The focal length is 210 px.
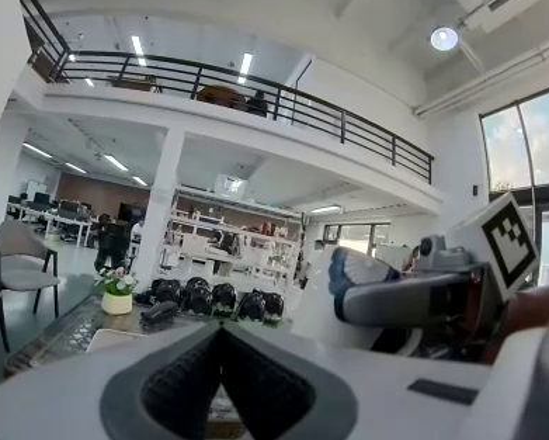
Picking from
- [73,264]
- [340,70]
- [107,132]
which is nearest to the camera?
[73,264]

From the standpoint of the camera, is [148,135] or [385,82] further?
[385,82]

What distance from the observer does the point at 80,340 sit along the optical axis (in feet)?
1.347

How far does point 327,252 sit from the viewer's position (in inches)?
7.06

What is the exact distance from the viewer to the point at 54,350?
312 millimetres

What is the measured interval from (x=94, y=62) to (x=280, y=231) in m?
4.347

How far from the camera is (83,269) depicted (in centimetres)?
268.9

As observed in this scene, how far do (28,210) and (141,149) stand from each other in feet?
12.854

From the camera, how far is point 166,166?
2.487 m

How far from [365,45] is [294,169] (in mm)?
3038

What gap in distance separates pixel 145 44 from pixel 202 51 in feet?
5.451

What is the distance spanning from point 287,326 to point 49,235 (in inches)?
256.63

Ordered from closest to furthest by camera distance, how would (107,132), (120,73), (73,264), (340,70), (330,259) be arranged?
(330,259)
(120,73)
(73,264)
(107,132)
(340,70)

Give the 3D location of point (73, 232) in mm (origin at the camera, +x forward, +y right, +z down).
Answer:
(4423, -5794, 402)

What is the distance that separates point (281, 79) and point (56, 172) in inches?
294.43

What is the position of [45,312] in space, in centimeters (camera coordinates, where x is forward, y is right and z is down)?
(109.2, -196.3, 87.5)

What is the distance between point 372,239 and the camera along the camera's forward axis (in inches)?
238.78

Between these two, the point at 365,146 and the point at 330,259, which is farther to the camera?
the point at 365,146

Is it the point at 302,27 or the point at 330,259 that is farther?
the point at 302,27

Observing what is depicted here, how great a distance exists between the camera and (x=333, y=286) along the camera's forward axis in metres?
0.157

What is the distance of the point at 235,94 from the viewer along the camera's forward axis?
123.64 inches

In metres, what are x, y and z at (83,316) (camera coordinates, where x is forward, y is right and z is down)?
(0.527, -0.668, 0.369)

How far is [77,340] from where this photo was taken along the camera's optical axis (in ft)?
1.322
